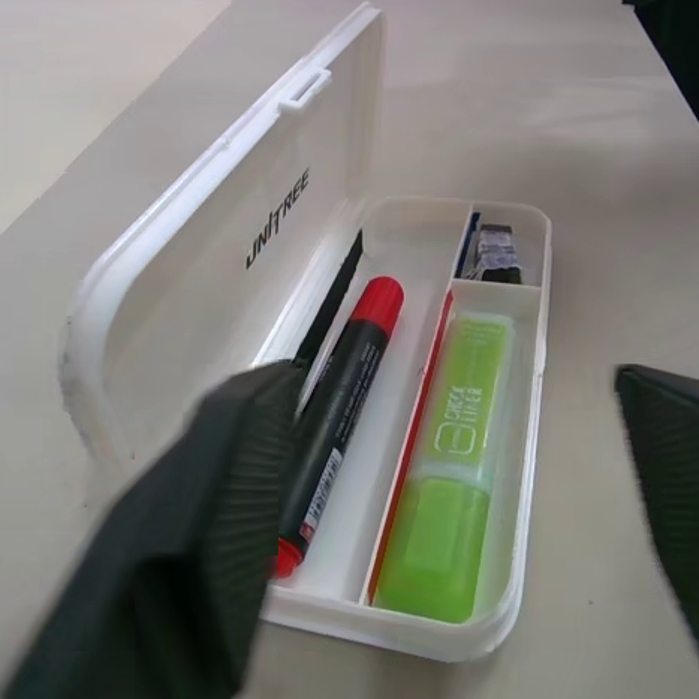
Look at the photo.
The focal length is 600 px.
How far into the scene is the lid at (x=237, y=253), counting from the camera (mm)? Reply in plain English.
Along the camera's viewing axis, the lid at (x=237, y=253) is 157 millimeters out.
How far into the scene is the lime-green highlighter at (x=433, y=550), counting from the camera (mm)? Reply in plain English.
Along the camera's viewing axis, the lime-green highlighter at (x=433, y=550) is 143 millimeters out.
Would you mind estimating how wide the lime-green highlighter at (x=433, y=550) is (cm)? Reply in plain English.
Width-wise, the lime-green highlighter at (x=433, y=550) comes in at 2 centimeters.
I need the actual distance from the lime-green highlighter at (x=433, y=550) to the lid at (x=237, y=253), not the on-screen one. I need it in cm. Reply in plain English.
From the lime-green highlighter at (x=433, y=550) to the lid at (x=237, y=253) it is 9 centimeters.
